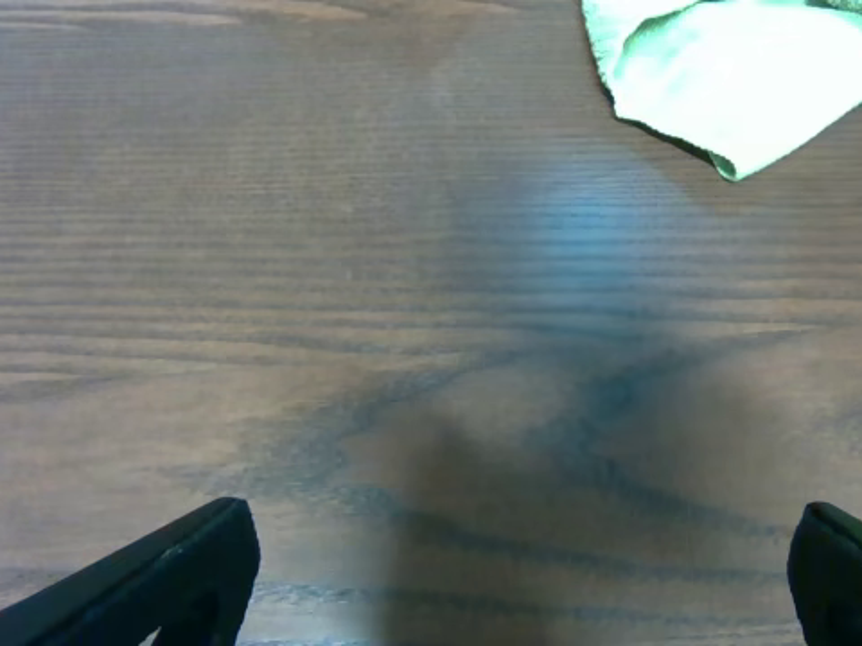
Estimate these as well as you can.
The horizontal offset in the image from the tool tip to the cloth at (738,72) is 10 centimetres right.
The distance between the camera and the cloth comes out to 27 centimetres.
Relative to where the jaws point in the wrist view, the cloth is 6 centimetres up.
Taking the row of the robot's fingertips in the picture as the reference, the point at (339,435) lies above it.
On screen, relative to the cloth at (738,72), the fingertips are lower.
